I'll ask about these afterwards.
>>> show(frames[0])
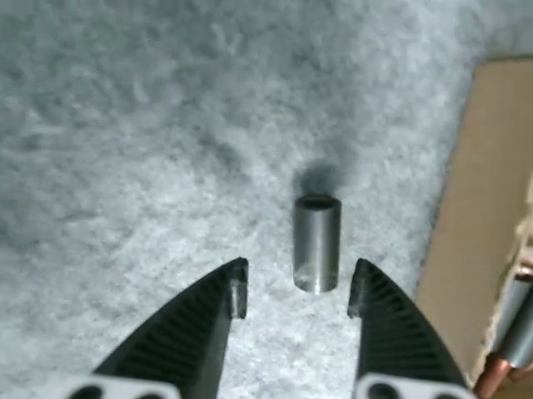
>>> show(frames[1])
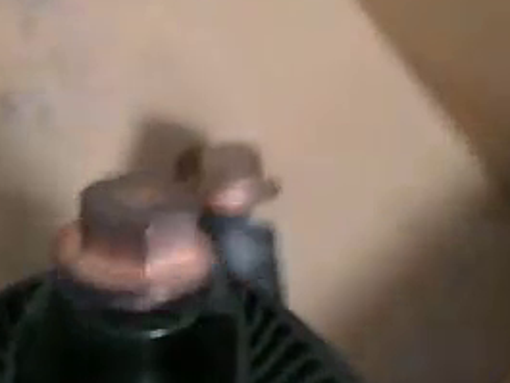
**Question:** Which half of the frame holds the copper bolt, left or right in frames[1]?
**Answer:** left

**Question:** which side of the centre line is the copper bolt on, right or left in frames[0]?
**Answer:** right

